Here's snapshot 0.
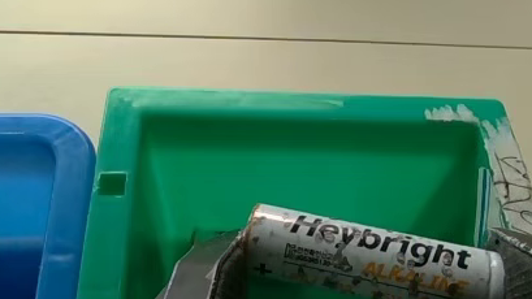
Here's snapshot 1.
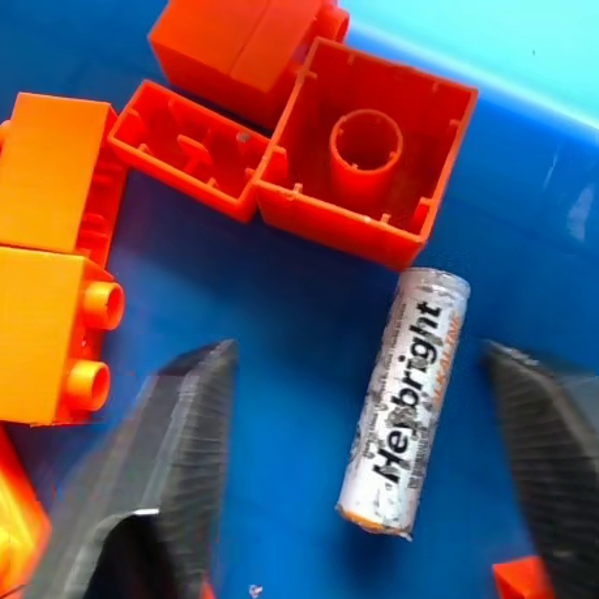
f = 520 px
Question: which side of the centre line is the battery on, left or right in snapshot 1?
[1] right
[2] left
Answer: 1

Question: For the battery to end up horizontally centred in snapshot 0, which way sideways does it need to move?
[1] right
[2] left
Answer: 2

